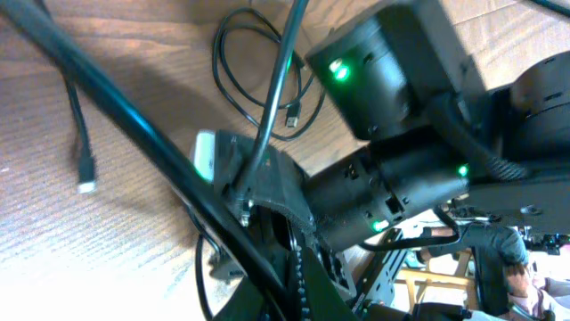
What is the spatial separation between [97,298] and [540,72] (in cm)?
30.0

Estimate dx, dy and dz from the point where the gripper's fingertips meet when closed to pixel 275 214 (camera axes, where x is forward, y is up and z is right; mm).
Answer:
(81, 1, -6)

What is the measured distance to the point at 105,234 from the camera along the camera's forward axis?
8.32 inches

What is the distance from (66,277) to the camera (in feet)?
0.63

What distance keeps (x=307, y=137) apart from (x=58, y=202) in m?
0.28

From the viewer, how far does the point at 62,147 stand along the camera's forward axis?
19.6cm

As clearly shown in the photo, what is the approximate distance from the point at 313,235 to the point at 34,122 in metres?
0.19

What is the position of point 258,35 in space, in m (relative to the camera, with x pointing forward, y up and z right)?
(0.342, 0.149, -0.034)

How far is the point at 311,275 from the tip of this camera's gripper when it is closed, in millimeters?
24

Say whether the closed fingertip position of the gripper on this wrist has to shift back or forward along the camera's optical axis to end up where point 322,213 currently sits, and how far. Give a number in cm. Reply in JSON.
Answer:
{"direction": "forward", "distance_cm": 8.2}

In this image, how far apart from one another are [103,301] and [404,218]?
217 millimetres

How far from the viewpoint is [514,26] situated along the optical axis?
61.8 centimetres

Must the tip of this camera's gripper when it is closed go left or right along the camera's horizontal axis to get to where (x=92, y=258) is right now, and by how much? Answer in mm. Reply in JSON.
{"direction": "left", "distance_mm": 138}

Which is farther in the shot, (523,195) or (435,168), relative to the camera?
(435,168)

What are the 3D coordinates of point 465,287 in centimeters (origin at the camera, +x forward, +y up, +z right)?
(161.2, -71.2, 100.3)

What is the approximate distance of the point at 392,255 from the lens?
1.699ft

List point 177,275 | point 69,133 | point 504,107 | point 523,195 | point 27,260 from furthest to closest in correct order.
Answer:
point 177,275
point 69,133
point 27,260
point 504,107
point 523,195

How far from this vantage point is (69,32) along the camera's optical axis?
8.01 inches

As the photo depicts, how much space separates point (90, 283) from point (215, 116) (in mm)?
172

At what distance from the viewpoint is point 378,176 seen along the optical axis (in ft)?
0.55

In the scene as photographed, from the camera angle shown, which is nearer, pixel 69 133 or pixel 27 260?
pixel 27 260

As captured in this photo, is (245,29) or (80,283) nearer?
(80,283)

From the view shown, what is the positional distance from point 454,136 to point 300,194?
0.09 meters

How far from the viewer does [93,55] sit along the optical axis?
21.3 centimetres

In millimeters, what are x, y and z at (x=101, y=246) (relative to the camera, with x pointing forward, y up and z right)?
(209, -62, -136)

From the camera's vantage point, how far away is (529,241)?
1.78 metres

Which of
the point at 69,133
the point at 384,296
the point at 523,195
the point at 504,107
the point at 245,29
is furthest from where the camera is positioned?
the point at 384,296
